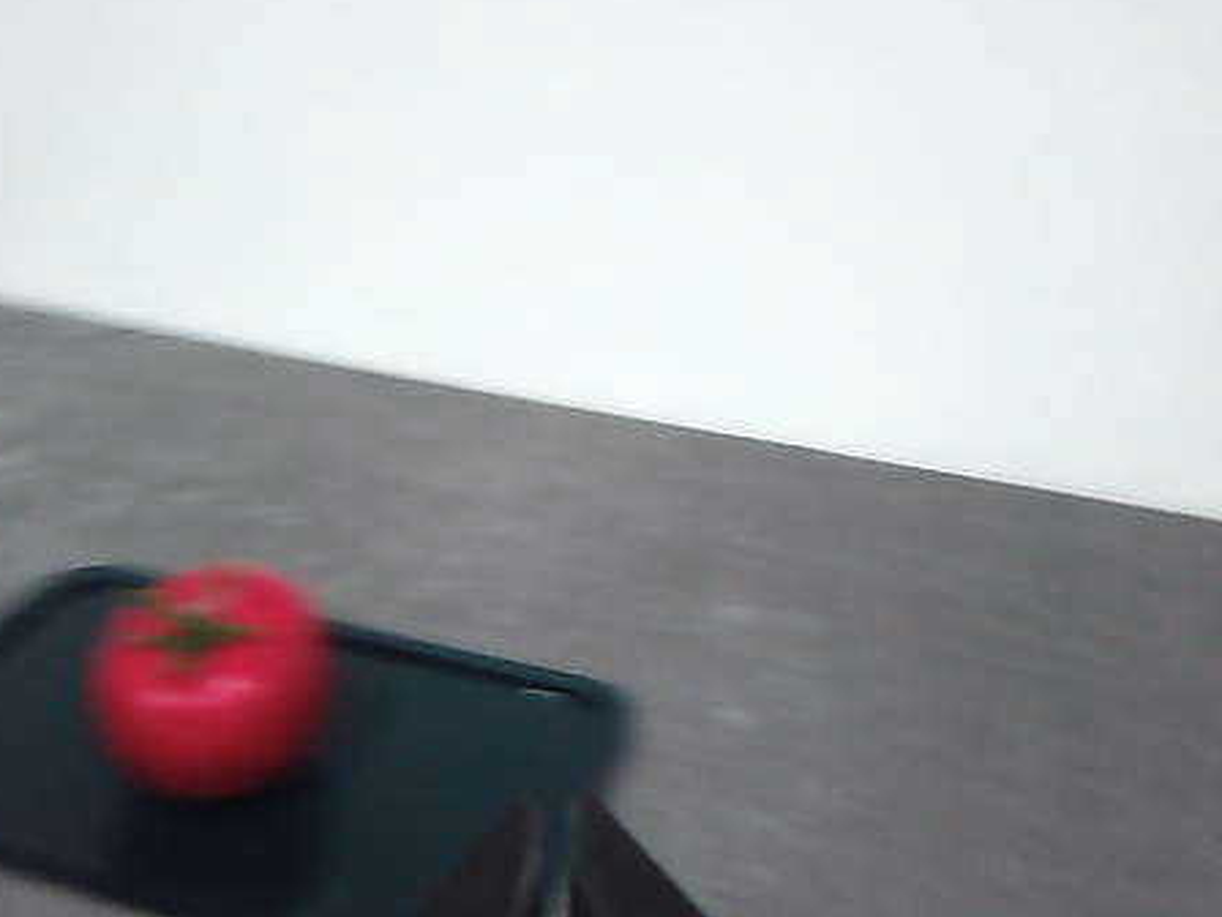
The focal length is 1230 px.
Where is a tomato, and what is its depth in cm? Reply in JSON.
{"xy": [208, 678], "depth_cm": 40.7}
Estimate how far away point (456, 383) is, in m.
0.788
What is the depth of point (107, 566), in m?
0.573
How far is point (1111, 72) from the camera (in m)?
0.608
